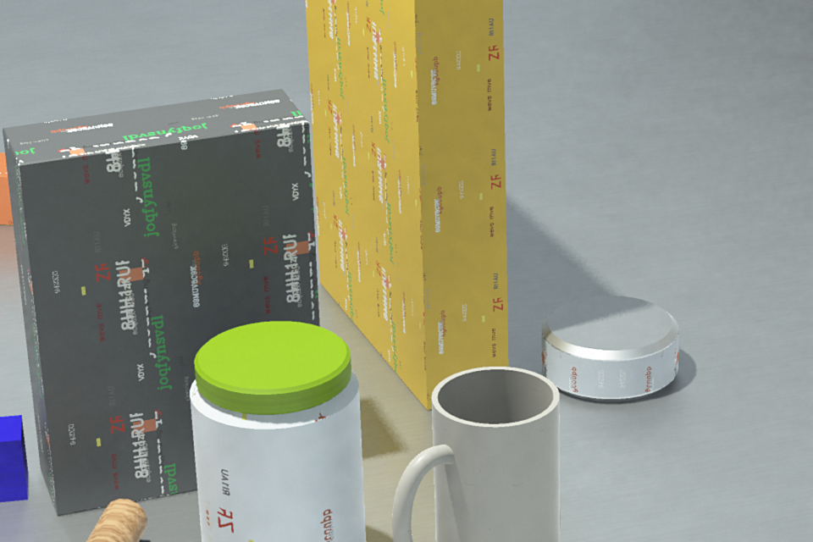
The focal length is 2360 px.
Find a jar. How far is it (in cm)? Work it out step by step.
Location: (278, 436)
Edges: (193, 437), (360, 429)
Size in the image = sqrt((360 - 193)^2 + (437 - 429)^2) = 167 px
Actual size: about 8.7 cm
Distance from the camera = focal length * actual size / size in the image = 2360 * 8.7 / 167 = 122.9 cm
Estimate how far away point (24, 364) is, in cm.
151.5
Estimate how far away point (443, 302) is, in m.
1.414
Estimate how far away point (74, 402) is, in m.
1.316
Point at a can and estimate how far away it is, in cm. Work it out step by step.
Location: (610, 348)
Edges: (542, 348), (677, 348)
Size in the image = 677 - 542 = 135 px
Actual size: about 8.3 cm
Distance from the camera = focal length * actual size / size in the image = 2360 * 8.3 / 135 = 145.1 cm
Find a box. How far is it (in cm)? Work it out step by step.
Location: (151, 274)
Edges: (153, 106), (196, 489)
Size in the image = sqrt((196 - 153)^2 + (489 - 106)^2) = 385 px
Actual size: about 22.4 cm
Distance from the camera = focal length * actual size / size in the image = 2360 * 22.4 / 385 = 137.3 cm
